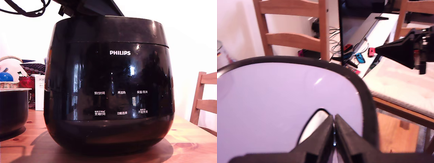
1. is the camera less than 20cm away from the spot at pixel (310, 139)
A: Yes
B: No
A
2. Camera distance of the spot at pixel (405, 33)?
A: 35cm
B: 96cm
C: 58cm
B
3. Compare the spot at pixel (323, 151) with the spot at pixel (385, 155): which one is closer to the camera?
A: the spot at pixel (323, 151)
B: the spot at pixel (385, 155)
B
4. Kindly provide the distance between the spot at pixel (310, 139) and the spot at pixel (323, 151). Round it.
1cm.
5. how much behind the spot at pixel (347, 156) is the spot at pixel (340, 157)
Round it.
2cm.
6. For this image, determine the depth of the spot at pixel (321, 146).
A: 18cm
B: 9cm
B
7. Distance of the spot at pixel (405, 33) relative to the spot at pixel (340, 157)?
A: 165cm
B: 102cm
B
